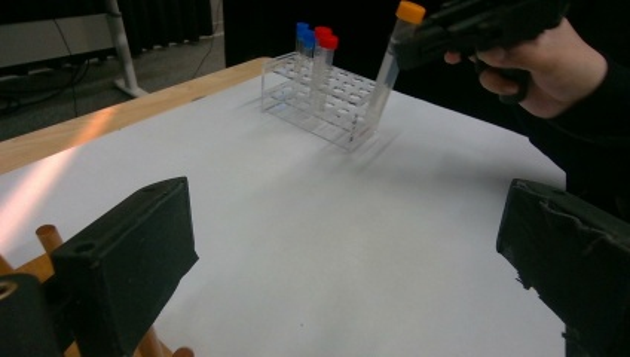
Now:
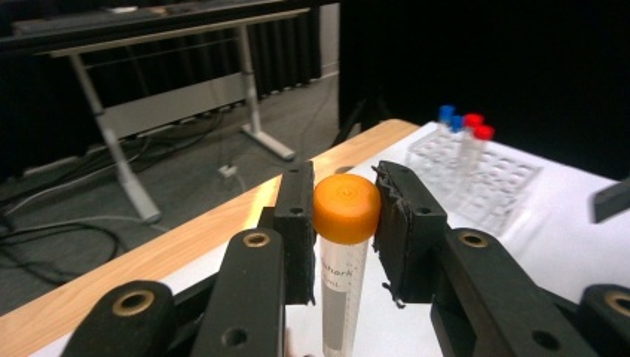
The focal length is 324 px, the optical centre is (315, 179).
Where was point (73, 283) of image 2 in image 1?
out of view
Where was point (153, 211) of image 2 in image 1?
out of view
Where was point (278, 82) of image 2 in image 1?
[160, 35]
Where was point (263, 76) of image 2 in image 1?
[141, 26]
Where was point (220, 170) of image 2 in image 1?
hidden
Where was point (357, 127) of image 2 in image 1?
hidden
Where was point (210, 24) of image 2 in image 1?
out of view
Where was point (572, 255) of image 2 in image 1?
[410, 164]
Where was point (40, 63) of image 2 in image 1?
out of view
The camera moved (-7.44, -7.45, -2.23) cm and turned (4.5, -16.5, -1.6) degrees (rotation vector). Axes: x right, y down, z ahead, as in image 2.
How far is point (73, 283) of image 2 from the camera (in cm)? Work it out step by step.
Match in image 1: out of view, so can't triangulate
Estimated depth ≈ 40.3 cm
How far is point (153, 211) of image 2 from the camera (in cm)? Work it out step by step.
Match in image 1: out of view, so can't triangulate
Estimated depth ≈ 140.7 cm
